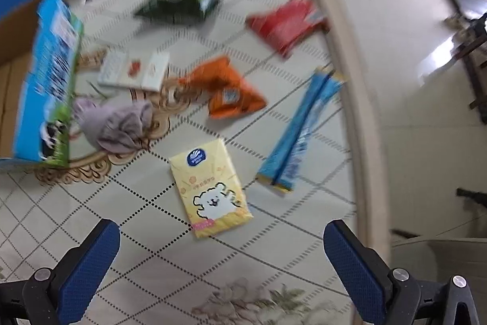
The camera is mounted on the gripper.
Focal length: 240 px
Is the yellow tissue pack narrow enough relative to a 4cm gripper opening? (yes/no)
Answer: no
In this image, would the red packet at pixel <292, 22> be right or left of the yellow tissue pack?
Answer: right
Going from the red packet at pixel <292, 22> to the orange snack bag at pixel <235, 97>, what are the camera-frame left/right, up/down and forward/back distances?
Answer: 8.5cm left; 11.6cm down; 0.1cm forward
